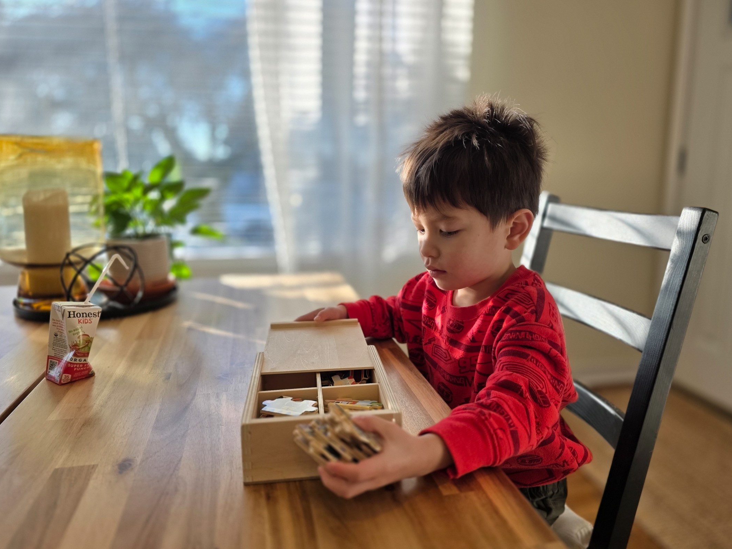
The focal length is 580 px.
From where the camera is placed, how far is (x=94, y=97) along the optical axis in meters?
2.03

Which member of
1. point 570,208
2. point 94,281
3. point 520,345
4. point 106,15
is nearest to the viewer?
point 520,345

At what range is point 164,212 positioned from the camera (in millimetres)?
1504

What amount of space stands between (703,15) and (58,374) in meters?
2.63

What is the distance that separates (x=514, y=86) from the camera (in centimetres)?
228

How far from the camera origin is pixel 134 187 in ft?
4.86

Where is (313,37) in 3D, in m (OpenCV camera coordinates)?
(-0.18, -0.83, 2.07)

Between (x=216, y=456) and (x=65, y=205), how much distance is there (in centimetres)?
85

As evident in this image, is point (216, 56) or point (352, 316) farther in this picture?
point (216, 56)

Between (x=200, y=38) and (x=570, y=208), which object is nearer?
(x=570, y=208)

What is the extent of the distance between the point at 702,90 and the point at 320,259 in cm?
171

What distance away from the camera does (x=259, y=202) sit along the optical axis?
2.25m

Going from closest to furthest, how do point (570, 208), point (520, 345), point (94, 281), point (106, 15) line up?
point (520, 345)
point (570, 208)
point (94, 281)
point (106, 15)

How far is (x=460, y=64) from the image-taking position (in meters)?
2.19

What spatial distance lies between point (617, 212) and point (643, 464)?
15.2 inches

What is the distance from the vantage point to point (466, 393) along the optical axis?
0.91 m

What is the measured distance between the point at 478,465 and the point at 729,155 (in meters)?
2.21

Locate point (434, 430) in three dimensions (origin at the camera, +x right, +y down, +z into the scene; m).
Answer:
(0.07, 0.16, 0.60)

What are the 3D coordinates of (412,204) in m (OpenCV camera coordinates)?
(0.07, -0.11, 0.89)

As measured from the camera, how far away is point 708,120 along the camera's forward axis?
2.33 meters

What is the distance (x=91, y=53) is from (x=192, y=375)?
61.5 inches

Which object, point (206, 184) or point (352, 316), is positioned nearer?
point (352, 316)

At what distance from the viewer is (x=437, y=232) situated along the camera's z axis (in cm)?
86
